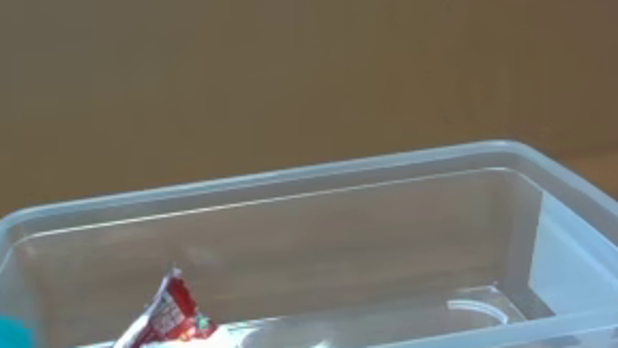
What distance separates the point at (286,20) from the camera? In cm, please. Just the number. 58.0
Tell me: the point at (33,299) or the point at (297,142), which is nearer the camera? point at (33,299)
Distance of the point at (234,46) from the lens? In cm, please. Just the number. 57.9
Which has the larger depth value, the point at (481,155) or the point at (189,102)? point at (189,102)
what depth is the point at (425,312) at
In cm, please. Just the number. 44.3
